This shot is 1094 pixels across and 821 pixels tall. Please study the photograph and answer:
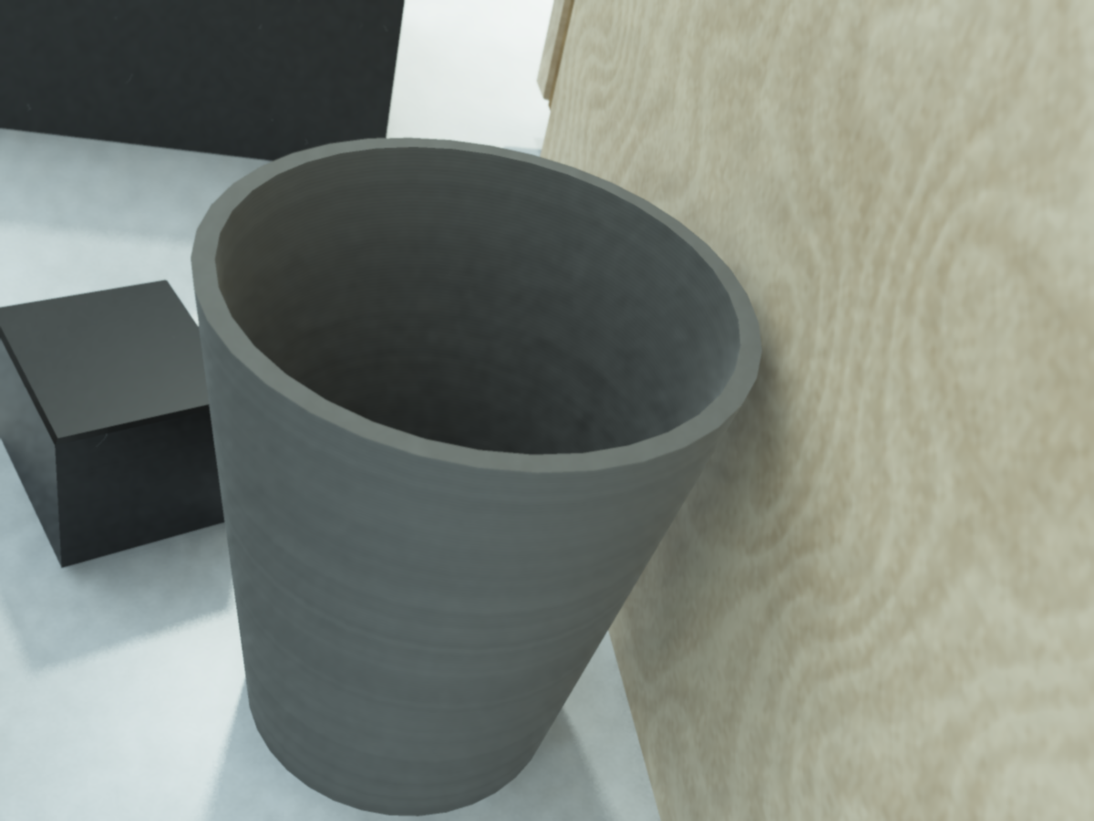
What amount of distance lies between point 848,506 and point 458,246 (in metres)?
0.081

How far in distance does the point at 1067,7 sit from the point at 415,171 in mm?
104

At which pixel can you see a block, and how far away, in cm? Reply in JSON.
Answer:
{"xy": [108, 419], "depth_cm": 21.2}

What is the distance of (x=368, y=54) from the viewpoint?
33.4cm

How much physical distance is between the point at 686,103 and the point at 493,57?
0.240 m

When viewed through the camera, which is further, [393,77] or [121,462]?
[393,77]

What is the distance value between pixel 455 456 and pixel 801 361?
54mm

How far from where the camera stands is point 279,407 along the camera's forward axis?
143mm

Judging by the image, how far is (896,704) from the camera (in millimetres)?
141

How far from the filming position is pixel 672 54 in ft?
0.722

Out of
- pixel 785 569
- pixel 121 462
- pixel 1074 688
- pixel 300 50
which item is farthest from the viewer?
pixel 300 50

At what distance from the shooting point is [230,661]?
0.217 metres

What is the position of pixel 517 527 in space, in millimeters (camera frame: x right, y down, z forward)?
(-4, 14, 146)

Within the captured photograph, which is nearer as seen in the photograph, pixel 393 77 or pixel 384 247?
pixel 384 247

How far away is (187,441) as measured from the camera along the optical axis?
222mm

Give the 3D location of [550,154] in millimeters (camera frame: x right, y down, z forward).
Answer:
(1, -61, 297)

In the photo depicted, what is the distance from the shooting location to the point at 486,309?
0.209 meters

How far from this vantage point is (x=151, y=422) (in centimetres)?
21.5
